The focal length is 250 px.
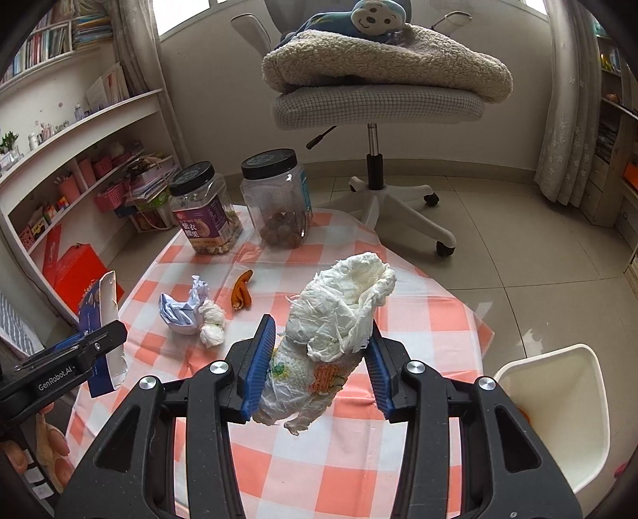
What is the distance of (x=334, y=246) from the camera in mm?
420

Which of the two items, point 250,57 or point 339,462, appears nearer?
point 339,462

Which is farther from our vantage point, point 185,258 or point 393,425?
point 185,258

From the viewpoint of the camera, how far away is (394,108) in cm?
35.7

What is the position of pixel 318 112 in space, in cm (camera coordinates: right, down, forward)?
(0.0, -25.4, 36.8)

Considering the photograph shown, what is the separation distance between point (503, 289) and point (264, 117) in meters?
1.244

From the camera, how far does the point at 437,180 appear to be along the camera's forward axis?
1094 millimetres

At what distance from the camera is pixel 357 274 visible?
102 millimetres

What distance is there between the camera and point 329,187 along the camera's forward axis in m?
1.171

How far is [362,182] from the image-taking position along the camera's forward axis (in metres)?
0.935

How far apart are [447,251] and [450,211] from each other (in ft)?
0.960

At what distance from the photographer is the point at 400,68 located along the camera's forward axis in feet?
1.059

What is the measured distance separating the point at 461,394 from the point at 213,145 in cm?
145.2

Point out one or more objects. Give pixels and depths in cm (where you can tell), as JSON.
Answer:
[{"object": "crumpled white tissue wad", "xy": [339, 315], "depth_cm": 9.2}, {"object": "small tissue ball", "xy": [211, 323], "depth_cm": 30.5}, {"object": "white bin", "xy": [558, 403]}, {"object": "office chair", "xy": [375, 103], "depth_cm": 35.2}, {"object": "crumpled paper", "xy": [179, 311], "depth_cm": 28.5}, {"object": "orange peel", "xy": [242, 289], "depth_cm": 35.4}]

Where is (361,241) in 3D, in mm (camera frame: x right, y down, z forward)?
(72, -33, 413)

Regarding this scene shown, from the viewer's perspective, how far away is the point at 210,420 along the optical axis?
50mm

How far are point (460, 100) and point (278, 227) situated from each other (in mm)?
431

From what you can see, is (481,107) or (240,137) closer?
(481,107)
